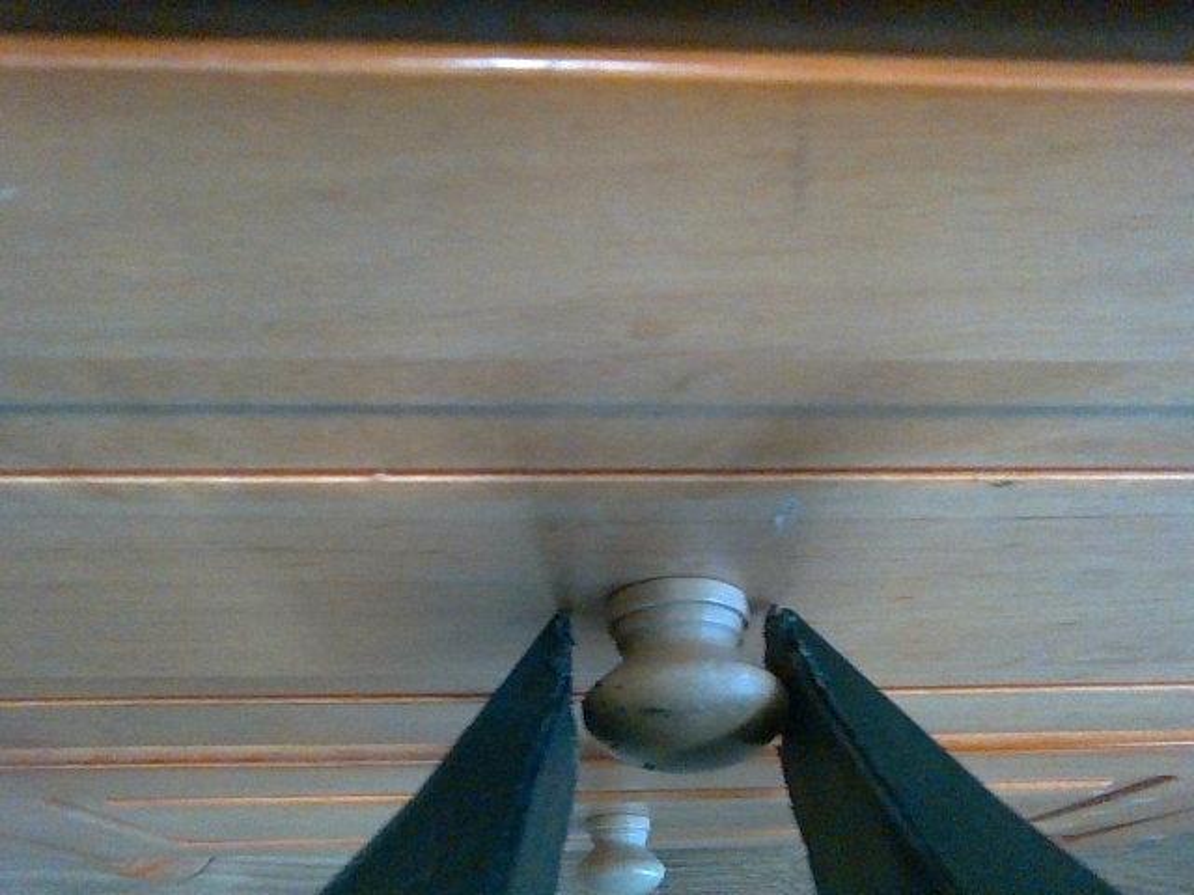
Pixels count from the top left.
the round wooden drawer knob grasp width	1.9 centimeters
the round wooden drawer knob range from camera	8.1 centimeters
